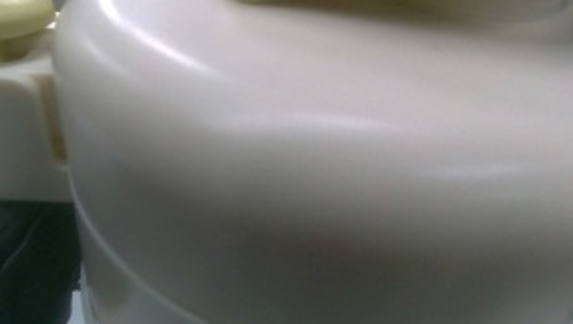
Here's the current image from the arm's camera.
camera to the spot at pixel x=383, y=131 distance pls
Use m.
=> About 0.046 m
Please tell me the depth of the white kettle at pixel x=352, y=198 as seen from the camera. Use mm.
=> About 45 mm
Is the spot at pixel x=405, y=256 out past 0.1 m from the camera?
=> No
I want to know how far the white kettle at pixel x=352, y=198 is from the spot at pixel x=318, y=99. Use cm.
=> About 1.1 cm
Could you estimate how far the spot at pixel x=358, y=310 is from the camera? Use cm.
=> About 5.1 cm
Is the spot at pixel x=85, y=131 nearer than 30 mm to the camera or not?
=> No
